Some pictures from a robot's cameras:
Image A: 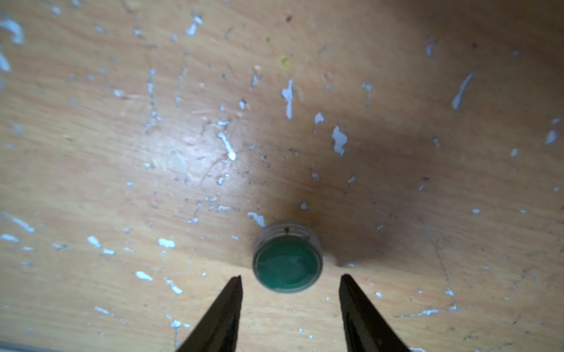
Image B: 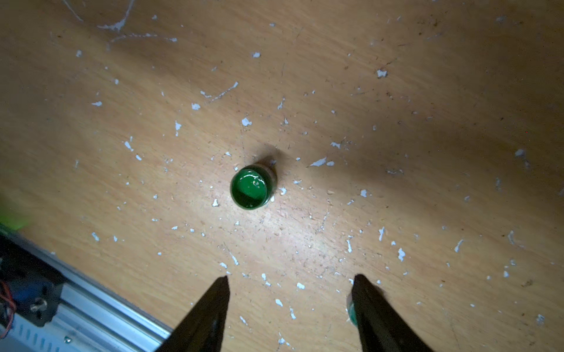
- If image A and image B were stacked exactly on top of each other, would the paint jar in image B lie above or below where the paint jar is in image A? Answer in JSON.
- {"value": "above"}
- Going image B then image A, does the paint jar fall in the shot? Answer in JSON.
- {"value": "yes"}
